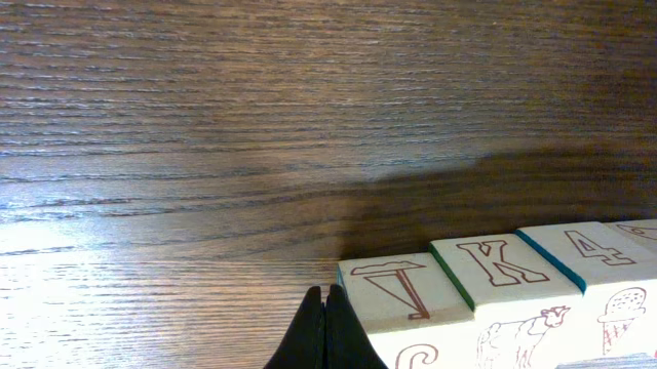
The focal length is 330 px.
(1) With respect to the gripper, is the cow at (507, 342) located on the left or on the right?
Solution: right
(2) am I lined up on the ice-cream block at (601, 259) to within 40 mm
Solution: No.
